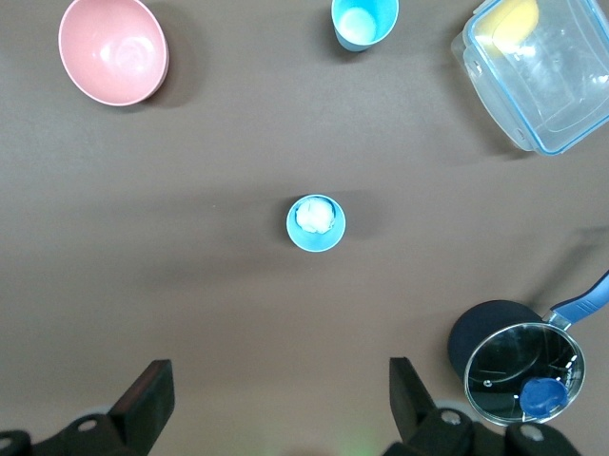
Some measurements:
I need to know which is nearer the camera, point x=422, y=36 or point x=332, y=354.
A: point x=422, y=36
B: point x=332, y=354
A

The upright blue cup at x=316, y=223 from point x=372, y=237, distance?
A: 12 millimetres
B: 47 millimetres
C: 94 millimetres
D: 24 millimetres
C

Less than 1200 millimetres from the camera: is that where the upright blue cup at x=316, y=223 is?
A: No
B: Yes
B

